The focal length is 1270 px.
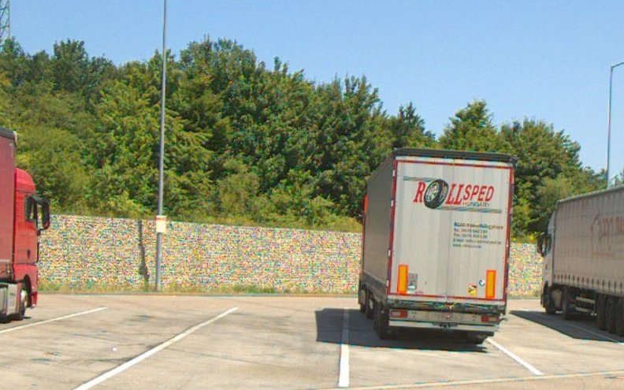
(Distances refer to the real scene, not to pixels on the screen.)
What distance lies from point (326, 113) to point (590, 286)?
78.3 feet

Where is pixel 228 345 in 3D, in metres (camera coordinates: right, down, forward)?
(-1.66, 2.84, 25.14)

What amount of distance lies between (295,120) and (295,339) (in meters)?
31.7

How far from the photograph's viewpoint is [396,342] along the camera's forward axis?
28.2 m

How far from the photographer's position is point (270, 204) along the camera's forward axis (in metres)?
56.6

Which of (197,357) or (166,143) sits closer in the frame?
(197,357)

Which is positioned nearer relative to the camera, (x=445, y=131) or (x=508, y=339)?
(x=508, y=339)

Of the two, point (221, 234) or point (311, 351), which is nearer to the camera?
point (311, 351)

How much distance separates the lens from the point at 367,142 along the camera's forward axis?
61.1 metres

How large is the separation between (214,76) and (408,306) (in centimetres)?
3285

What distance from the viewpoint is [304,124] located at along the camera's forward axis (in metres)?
59.4

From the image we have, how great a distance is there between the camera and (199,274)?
5026 cm

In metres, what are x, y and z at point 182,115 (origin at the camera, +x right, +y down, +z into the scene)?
(-5.67, -3.30, 56.74)

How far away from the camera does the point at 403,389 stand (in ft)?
60.4

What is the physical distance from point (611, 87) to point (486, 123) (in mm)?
7013

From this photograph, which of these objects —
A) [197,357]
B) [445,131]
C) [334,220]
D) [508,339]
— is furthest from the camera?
[445,131]

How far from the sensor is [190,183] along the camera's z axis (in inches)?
2080

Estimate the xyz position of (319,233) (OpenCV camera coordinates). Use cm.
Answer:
(33, 160, 5511)

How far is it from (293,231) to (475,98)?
20400 mm

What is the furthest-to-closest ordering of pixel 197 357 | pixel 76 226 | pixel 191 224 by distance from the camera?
pixel 191 224 → pixel 76 226 → pixel 197 357

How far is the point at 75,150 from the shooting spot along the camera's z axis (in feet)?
172

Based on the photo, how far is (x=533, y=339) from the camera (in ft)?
102

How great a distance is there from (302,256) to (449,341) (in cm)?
2531
